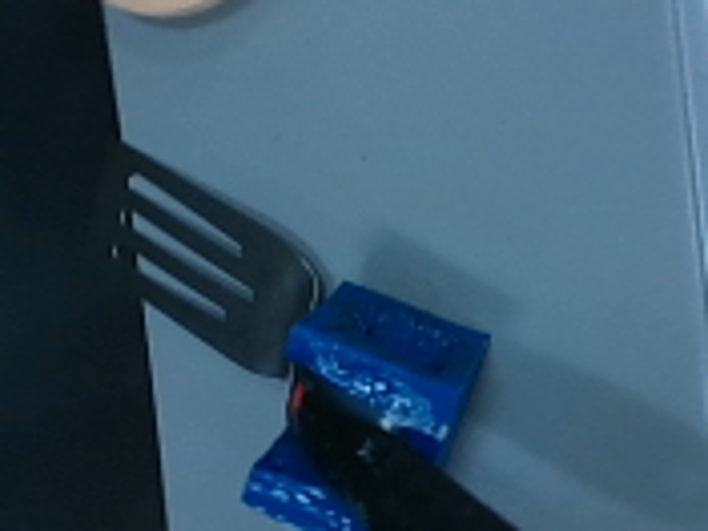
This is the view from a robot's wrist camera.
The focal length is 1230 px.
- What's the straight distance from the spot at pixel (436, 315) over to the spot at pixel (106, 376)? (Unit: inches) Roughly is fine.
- Straight line: 14 in.
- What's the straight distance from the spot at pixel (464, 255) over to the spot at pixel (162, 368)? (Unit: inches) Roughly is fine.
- Straight line: 4 in.
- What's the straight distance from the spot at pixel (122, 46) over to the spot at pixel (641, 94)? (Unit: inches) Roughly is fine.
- Straight line: 6 in.
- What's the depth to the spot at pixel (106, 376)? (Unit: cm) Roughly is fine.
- The depth is 63 cm.
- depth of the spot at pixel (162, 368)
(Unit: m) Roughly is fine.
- Estimated at 0.38 m.
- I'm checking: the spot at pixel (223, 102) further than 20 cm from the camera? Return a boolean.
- True
